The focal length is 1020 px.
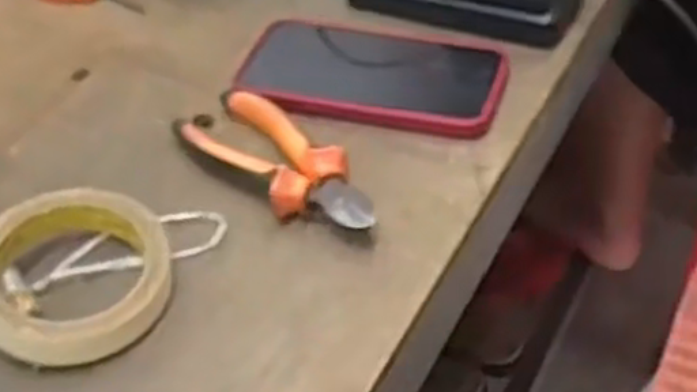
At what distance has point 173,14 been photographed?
0.729m

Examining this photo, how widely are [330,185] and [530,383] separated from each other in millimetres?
650

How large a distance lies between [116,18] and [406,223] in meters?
0.292

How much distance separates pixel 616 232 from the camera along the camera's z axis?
1.194 m

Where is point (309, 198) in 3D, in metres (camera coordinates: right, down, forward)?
(-0.021, 0.001, 0.565)

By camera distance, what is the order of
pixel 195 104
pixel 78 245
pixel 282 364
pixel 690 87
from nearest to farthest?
1. pixel 282 364
2. pixel 78 245
3. pixel 195 104
4. pixel 690 87

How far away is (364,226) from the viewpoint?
0.550 m

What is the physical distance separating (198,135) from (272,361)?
6.49 inches

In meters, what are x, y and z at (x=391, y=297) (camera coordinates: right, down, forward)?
(0.023, 0.053, 0.533)

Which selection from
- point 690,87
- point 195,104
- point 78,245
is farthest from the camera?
point 690,87

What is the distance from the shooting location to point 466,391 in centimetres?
125.4

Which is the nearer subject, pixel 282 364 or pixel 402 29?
pixel 282 364

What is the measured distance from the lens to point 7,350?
514 mm

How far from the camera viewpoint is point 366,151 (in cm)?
60.2

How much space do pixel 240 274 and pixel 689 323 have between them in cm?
24.6

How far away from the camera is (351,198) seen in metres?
0.561

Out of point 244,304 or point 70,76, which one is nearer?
point 244,304

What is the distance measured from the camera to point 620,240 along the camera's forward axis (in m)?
1.196

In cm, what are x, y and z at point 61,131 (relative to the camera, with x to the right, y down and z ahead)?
(-17.8, -4.1, 65.2)

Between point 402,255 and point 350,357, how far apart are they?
0.223 feet

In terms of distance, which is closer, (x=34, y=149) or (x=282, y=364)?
(x=282, y=364)

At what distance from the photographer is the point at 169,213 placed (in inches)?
23.31

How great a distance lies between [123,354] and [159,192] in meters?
0.113
